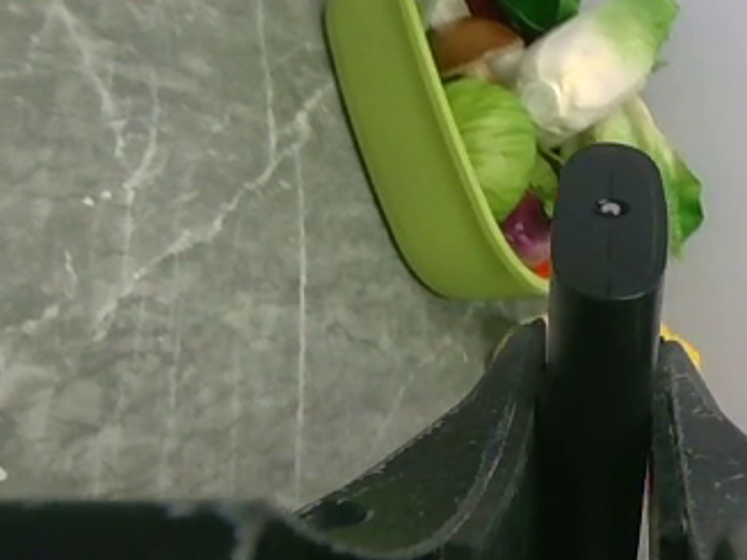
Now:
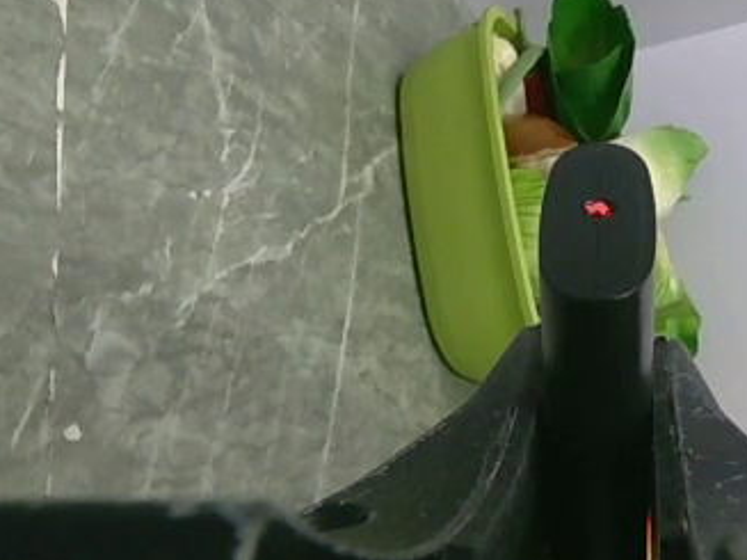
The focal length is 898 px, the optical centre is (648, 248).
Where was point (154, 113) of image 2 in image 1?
[22, 129]
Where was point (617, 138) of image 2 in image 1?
[572, 19]
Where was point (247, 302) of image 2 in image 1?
[178, 293]
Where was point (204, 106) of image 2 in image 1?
[82, 105]
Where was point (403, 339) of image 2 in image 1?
[374, 279]
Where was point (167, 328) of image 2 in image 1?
[86, 343]
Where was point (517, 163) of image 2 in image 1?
[457, 75]
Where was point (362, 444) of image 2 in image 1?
[341, 396]
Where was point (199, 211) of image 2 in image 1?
[100, 215]
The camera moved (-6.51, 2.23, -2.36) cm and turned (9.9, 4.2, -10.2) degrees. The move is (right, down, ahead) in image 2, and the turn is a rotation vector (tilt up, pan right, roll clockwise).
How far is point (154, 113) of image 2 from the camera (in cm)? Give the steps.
Match in image 1: (22, 129)
Lens distortion: too large to triangulate
Estimated depth ≈ 36.4 cm
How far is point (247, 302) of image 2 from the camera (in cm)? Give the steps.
Match in image 1: (178, 293)
Lens distortion: small
Corrected for the turn = (178, 293) rotated by (-9.9, -4.2, 10.2) degrees = (67, 360)
Shift in x = 67 − 247 = -180 px
Pixels from centre = 67 − 648 = -581 px
Depth = (focal length × move right − pixels from centre × move ahead) ÷ shift = (898 × (-6.51) − (-581) × (-2.36)) ÷ (-180) = (-5845.98 − 1371.16) ÷ (-180) = -7217.14 ÷ (-180) = 40.1 cm
